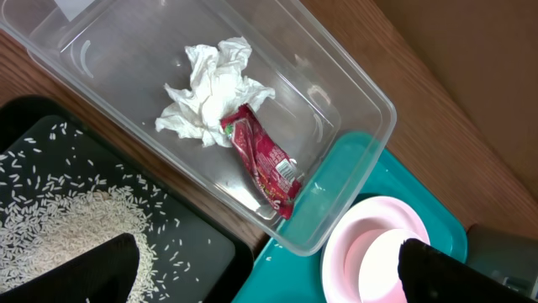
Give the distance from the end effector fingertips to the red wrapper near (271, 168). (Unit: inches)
~8.8 in.
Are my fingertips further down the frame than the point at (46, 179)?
Yes.
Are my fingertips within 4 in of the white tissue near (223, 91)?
No.
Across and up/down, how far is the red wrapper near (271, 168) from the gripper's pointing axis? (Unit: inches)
Right by 0.1 in, then down by 3.3 in.
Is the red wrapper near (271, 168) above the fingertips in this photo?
Yes.
